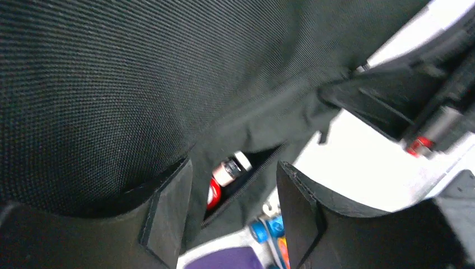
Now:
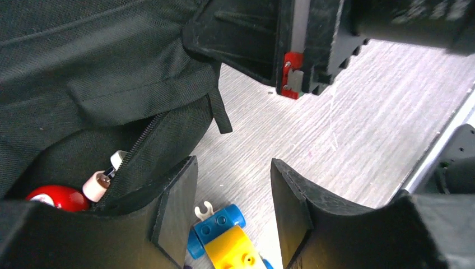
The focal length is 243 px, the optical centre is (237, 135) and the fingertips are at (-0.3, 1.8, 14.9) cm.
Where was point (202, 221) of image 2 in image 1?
[269, 216]
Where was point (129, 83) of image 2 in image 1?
[281, 121]
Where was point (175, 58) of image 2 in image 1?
[311, 104]
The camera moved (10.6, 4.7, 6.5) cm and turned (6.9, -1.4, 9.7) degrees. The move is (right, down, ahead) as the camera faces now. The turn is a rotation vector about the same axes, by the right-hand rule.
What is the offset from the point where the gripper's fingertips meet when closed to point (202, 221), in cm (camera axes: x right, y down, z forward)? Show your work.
Match in image 1: (269, 216)
Lens distortion: small
With the camera's turn undone = (269, 216) rotated by (-6.9, 1.4, -9.7) degrees = (293, 243)
Shift in x = 293 - 202 = 91 px
Pixels from centre = 293 - 237 = 56 px
Depth = (focal length × move right - pixels from centre × move ahead) / shift = (243 × 10.6 - 56 × 6.5) / 91 = (2575.8 - 364) / 91 = 2211.8 / 91 = 24.3 cm
Right of the camera = (x - centre x) × depth / focal length = (202 - 237) × 24.3 / 243 = -3.5 cm
Down from the camera = (y - centre y) × depth / focal length = (221 - 135) × 24.3 / 243 = 8.6 cm
From the fingertips = (right, down, depth) - fingertips = (-3.5, 8.6, 24.3) - (-0.3, 1.8, 14.9) = (-3.2, 6.8, 9.4) cm
Is that point where the fingertips would close? no
